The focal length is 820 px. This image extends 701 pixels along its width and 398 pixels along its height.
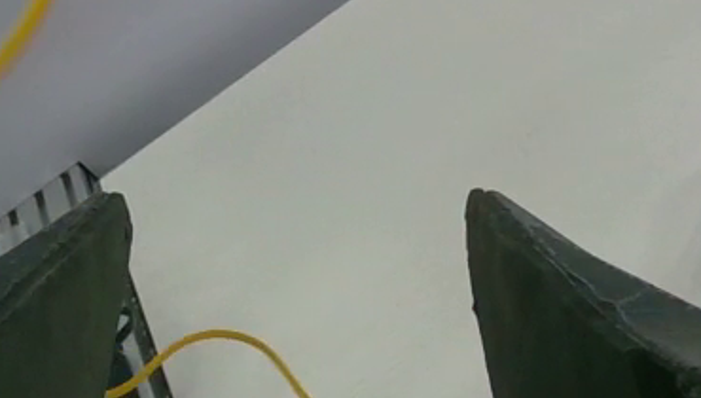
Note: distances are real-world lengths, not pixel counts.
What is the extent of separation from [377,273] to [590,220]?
135 mm

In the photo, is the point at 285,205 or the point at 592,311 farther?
the point at 285,205

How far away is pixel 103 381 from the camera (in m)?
0.129

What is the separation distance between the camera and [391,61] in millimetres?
637

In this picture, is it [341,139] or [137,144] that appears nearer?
[341,139]

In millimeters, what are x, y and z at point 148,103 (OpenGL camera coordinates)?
(-182, 86, -724)

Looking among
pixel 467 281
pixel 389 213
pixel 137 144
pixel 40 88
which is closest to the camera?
pixel 467 281

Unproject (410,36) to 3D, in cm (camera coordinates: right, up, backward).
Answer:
(4.7, 12.9, -64.5)

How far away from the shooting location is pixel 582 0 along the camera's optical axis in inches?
23.35

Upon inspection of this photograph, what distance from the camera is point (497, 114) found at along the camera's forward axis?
0.569m

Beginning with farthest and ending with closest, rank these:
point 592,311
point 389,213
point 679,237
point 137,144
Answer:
point 137,144
point 389,213
point 679,237
point 592,311

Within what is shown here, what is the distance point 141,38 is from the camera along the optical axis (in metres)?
0.680

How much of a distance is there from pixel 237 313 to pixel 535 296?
1.552 feet

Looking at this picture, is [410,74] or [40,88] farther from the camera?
[40,88]

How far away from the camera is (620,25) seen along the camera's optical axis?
568mm

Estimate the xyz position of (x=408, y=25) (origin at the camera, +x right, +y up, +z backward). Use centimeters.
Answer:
(4.6, 14.0, -65.2)

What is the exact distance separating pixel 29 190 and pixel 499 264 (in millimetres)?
678

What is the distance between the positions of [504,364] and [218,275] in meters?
0.480

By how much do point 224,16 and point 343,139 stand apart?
17.8cm

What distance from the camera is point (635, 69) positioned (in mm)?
544

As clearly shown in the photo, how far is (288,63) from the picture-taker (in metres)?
0.685

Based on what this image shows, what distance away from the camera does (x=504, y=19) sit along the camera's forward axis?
2.016 ft

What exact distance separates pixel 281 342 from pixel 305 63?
0.812ft
